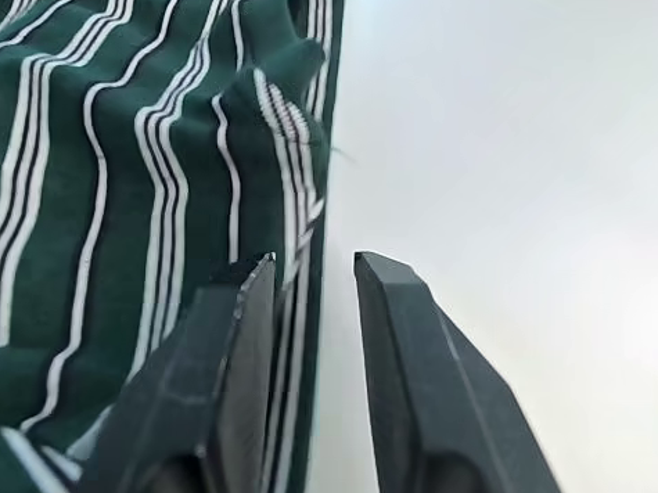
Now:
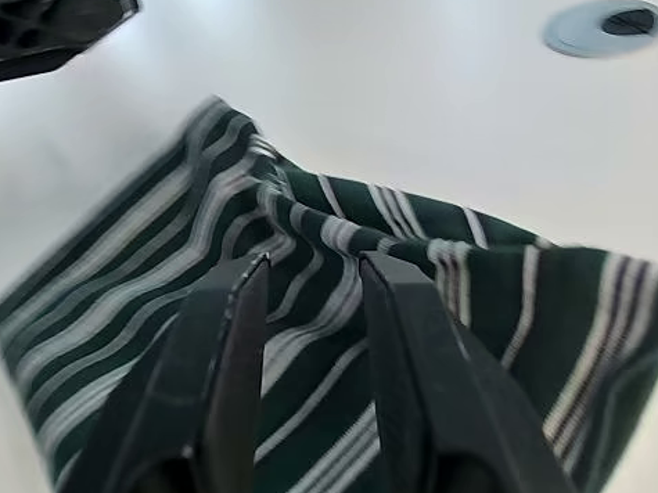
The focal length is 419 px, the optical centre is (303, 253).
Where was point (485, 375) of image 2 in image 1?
on the gripper
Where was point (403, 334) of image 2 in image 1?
on the gripper
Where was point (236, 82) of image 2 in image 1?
out of view
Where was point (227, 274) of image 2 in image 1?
on the gripper
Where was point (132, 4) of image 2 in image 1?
out of view
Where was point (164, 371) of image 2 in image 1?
on the gripper
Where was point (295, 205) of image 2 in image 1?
moved
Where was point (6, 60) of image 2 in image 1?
out of view
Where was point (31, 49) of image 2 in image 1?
out of view
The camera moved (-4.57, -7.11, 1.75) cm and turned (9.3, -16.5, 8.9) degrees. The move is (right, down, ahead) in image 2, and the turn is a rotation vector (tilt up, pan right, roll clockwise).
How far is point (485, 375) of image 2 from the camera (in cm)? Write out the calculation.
Same point in image 1: it moves with the camera, so can't triangulate
Depth ≈ 6.1 cm
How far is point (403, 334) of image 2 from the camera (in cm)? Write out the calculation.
Same point in image 1: it moves with the camera, so can't triangulate
Depth ≈ 6.5 cm
